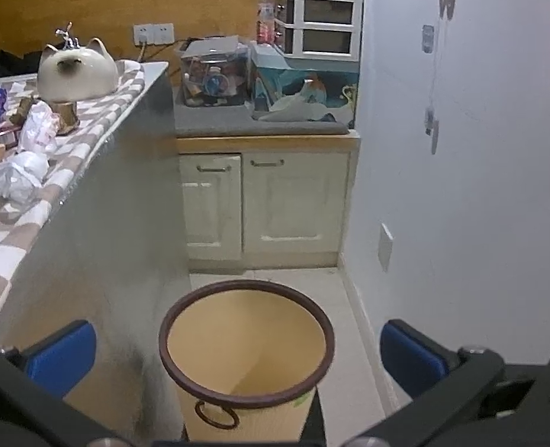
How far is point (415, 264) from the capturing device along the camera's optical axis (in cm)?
96.4

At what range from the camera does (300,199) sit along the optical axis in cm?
147.9

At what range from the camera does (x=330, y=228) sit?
1.549 meters

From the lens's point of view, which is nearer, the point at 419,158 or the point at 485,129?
the point at 485,129

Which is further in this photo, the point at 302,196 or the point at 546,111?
the point at 302,196

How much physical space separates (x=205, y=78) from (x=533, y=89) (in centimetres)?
116.9

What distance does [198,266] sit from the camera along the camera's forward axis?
155.3cm

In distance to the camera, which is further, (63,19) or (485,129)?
(63,19)

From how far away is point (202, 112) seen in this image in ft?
4.751

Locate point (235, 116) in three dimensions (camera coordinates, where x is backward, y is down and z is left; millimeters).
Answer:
(-1408, -348, 127)

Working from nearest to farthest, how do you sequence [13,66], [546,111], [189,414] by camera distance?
[546,111]
[189,414]
[13,66]

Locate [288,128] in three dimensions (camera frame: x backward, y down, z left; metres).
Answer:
(-1.361, -0.298, -0.044)

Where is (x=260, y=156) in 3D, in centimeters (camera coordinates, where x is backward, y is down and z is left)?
(-137.4, -21.0, 4.4)

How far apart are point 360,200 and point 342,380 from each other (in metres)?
0.559

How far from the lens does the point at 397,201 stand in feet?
3.498

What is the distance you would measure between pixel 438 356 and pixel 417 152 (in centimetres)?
90.2

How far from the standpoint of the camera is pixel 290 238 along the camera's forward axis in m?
1.553

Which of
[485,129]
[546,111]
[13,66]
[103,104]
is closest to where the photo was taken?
[546,111]

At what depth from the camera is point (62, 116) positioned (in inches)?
24.67

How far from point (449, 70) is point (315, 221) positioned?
84.8cm

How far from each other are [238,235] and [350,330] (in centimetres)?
49.5

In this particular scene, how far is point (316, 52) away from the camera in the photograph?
1.267 meters

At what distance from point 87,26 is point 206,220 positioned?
3.340ft
